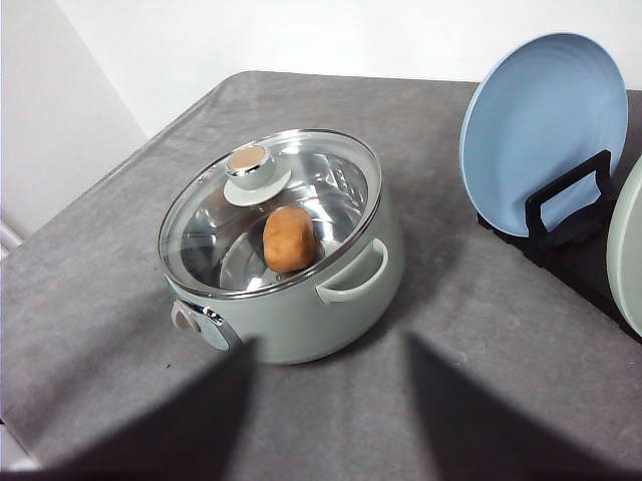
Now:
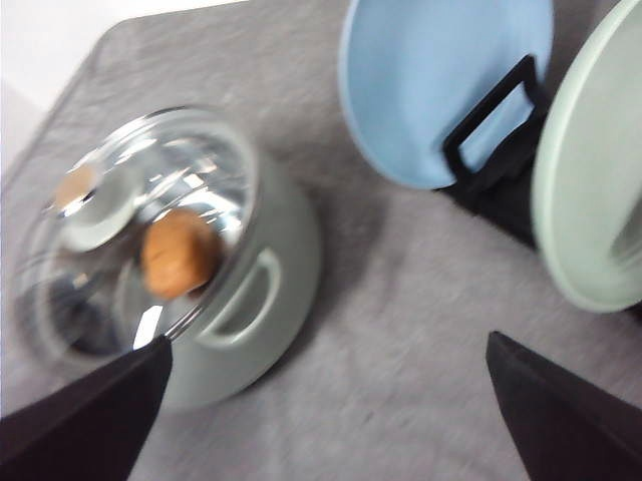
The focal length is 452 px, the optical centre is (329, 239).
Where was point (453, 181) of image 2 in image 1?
[527, 235]
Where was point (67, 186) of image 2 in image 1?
[240, 157]
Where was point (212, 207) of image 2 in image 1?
[319, 217]
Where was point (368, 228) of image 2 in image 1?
[444, 261]
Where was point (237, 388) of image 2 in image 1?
[316, 355]
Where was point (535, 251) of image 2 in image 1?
[590, 301]
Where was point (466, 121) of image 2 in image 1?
[551, 186]
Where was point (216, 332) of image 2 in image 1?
[329, 288]
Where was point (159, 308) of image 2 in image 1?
[259, 279]
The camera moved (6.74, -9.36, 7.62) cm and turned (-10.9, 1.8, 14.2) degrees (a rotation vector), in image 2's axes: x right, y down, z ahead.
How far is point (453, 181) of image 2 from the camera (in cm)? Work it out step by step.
Same point in image 1: (527, 235)
Lens distortion: small
Without the rotation = (527, 235) rotated by (10.9, -1.8, -14.2) degrees = (498, 101)
Disparity in y = 101 - 181 = -80 px
Pixels from centre = 101 - 239 = -138 px
Depth = (focal length · move down - pixels from centre · move ahead) / disparity = (452 · (-9.36) - (-138) · 7.62) / (-80) = (-4230.72 - (-1051.56)) / (-80) = -3179.16 / (-80) = 39.7 cm
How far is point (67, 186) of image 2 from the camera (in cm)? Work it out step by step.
Same point in image 1: (240, 157)
Lens distortion: small
Without the rotation = (240, 157) rotated by (10.9, -1.8, -14.2) degrees = (191, 92)
Disparity in x = 191 - 67 = 124 px
Pixels from centre = 191 - 329 = -138 px
Depth = (focal length · move right - pixels from centre · move ahead) / disparity = (452 · 6.74 - (-138) · 7.62) / 124 = (3046.48 - (-1051.56)) / 124 = 4098.04 / 124 = 33.0 cm
